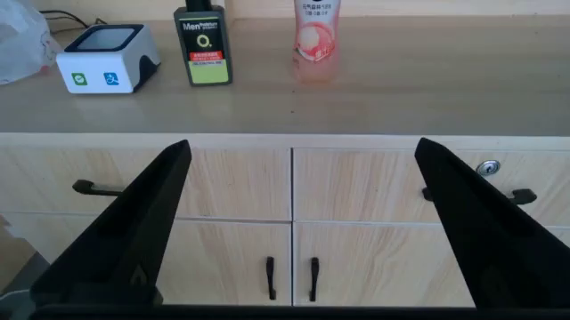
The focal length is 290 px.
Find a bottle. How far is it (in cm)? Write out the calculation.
Location: (315, 49)
Edges: (295, 40), (336, 41)
Size in pixels = √((336 − 295)² + (41 − 40)²) = 41 px
Actual size ≈ 5.1 cm
Depth = focal length × actual size ÷ size in pixels = 290 × 5.1 ÷ 41 = 36.1 cm
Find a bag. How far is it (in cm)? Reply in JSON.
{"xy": [30, 48], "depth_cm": 47.1}
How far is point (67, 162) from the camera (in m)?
0.353
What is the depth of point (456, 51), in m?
0.505
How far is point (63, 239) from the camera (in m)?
0.480
